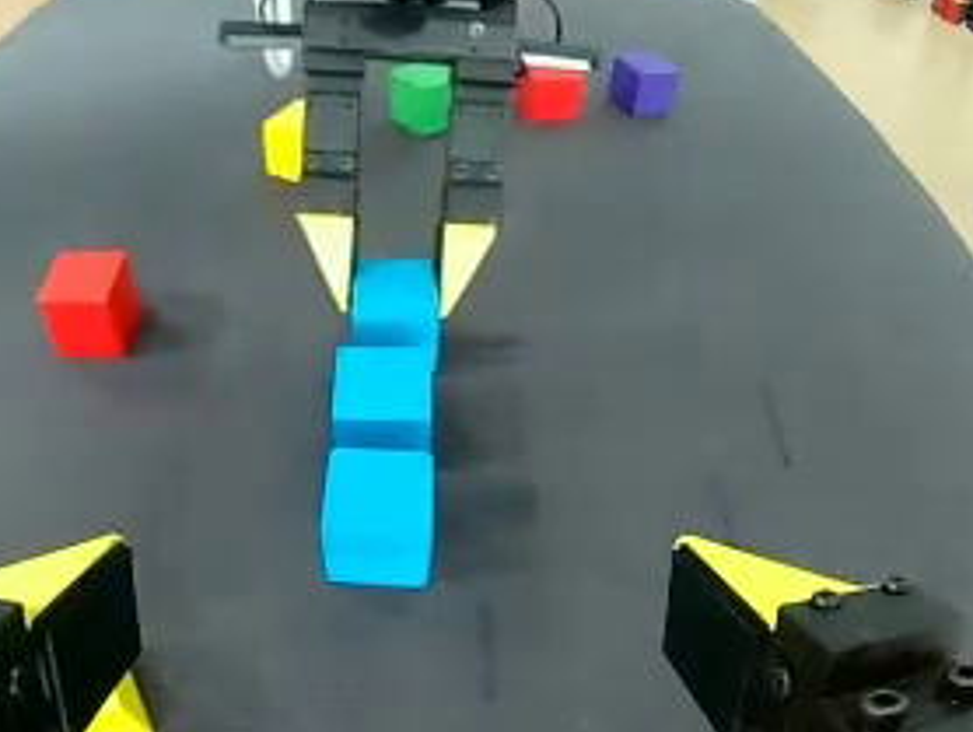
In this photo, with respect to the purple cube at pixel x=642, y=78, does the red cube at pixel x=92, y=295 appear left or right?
left
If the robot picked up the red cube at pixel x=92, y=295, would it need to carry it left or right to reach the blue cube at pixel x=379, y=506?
right
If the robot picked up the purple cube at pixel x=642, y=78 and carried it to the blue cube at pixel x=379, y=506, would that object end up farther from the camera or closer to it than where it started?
closer
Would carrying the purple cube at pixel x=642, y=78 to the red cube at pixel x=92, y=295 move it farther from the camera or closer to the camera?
closer
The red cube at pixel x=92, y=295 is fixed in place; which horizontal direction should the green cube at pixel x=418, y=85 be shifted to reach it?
left
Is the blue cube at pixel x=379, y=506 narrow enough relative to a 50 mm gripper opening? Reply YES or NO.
YES
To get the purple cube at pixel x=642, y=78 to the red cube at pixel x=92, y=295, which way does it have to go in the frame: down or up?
down
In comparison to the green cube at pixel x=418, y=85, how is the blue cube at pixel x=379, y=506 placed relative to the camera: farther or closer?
closer
